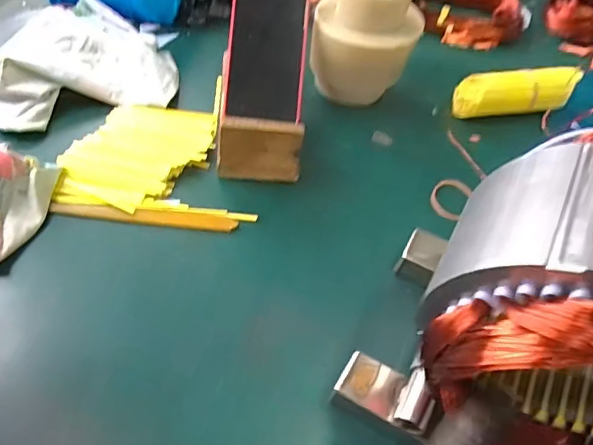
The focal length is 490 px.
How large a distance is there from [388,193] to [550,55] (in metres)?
0.35

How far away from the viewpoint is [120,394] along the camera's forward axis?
363 millimetres

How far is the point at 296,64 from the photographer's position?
1.731 feet

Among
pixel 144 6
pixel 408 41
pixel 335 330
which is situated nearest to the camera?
pixel 335 330

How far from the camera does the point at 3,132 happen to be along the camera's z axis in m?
0.48

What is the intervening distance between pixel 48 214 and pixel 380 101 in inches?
15.33

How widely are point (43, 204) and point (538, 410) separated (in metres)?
0.42

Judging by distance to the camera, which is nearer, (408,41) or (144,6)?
(408,41)

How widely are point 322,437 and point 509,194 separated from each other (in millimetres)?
209

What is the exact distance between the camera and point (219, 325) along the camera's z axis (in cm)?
41.0

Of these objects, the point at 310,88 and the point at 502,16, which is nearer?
the point at 310,88

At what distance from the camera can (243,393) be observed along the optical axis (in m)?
0.39

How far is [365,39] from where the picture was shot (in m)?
0.54

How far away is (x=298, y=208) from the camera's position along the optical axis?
485 mm

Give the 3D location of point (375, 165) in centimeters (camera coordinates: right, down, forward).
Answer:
(7.7, -5.8, 54.0)

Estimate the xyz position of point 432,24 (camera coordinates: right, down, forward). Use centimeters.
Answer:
(17.1, -26.0, 70.9)

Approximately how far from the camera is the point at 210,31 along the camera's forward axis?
0.66m

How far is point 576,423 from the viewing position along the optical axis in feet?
1.06

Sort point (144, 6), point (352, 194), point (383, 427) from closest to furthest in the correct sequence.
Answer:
point (383, 427) → point (352, 194) → point (144, 6)

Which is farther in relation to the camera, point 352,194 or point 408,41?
point 408,41

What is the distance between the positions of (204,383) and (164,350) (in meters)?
0.04

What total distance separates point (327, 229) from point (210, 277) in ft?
0.40

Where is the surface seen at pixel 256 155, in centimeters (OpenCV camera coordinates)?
(-4.1, -6.4, 47.3)
